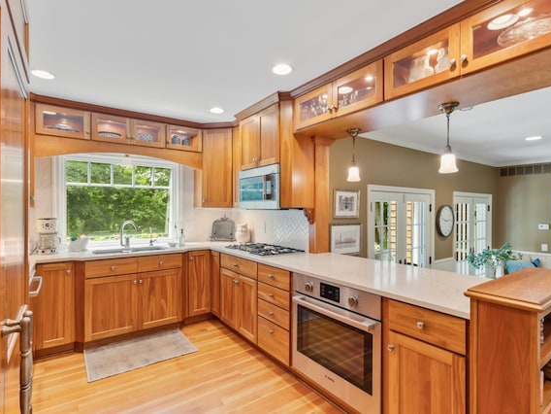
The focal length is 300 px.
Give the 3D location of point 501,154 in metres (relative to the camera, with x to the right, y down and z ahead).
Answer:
(3.93, -0.92, 5.38)

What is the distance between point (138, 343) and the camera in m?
3.07

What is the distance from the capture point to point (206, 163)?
391 centimetres

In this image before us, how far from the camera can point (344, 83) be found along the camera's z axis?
7.61 ft

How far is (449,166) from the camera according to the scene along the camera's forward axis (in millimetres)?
2047

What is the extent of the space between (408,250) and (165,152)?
11.6 feet

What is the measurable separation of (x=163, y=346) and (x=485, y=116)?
4133 mm

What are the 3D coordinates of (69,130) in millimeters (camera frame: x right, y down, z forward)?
(-2155, -796, 3069)

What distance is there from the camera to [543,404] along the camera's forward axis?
1411mm

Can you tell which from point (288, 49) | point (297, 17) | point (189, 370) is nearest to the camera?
point (297, 17)

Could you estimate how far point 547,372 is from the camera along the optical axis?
1.67 meters

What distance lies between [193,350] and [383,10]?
313 cm

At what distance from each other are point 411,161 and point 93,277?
426 cm

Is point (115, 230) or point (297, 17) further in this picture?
point (115, 230)

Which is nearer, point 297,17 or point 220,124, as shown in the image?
point 297,17

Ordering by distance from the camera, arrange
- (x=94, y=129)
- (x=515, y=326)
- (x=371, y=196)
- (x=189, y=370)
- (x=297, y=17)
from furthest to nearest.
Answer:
(x=371, y=196) → (x=94, y=129) → (x=189, y=370) → (x=297, y=17) → (x=515, y=326)

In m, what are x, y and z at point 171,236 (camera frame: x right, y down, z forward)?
(-1.44, 0.41, 4.10)

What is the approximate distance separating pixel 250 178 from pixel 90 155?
1.96 m

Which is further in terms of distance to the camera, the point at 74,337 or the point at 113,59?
the point at 74,337

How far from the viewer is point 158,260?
3.27m

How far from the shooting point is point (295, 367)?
2.44 metres

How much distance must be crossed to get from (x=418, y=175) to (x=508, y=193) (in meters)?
3.24

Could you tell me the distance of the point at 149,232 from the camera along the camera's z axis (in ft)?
13.0
